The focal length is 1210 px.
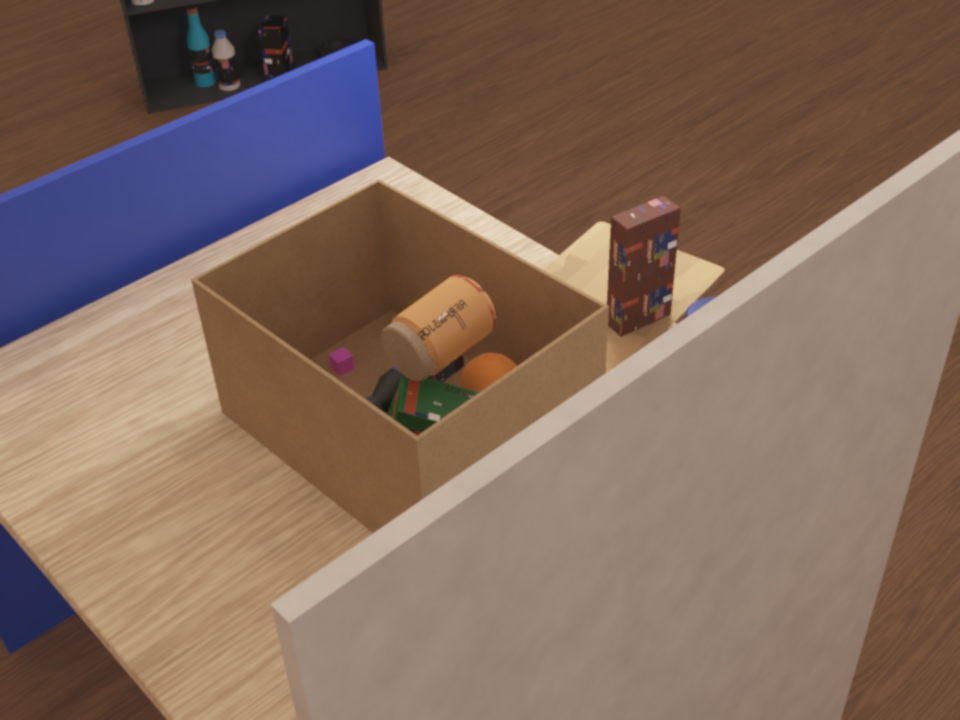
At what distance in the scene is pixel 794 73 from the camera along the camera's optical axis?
11.444ft

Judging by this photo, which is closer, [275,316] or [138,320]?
[275,316]

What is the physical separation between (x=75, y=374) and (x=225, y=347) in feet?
1.014

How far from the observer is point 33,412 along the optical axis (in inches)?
63.40

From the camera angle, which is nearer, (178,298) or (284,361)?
(284,361)

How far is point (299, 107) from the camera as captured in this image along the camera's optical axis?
1.919 m

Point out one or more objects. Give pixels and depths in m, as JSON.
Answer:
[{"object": "jar", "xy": [438, 328], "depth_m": 1.369}]

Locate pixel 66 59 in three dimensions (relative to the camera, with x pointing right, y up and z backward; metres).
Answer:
(-1.260, 0.916, -3.696)

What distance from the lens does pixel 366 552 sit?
0.787 meters

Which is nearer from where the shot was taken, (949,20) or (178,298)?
(178,298)

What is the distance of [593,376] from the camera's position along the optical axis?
144.0 cm

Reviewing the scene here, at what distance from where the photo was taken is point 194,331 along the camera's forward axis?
1729 mm

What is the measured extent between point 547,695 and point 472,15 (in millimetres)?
3100

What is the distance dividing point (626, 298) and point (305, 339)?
439 millimetres

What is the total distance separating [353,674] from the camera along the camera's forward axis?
0.827m

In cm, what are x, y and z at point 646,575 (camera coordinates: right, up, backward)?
(15.0, -19.4, -109.4)

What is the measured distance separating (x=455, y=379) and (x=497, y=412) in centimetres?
31.4

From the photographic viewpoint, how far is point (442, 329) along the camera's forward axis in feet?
4.497
